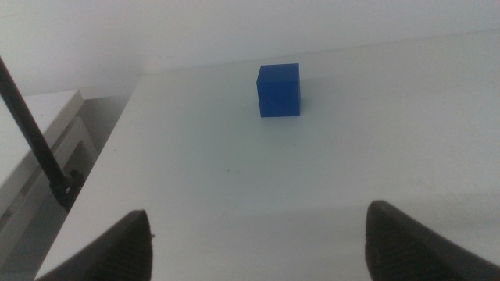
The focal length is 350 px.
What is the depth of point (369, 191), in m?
0.314
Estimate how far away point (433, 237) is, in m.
0.090
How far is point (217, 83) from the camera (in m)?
0.548
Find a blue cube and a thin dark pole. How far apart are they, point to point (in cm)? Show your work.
Blue cube: at (279, 90), depth: about 40.8 cm
Thin dark pole: at (35, 136), depth: about 41.3 cm
Gap in the image plane: about 28.8 cm
Depth gap = 41.3 - 40.8 = 0.5 cm
Distance = sqrt(gap in the image plane^2 + depth gap^2) = sqrt(28.8^2 + 0.5^2) = 28.8 cm
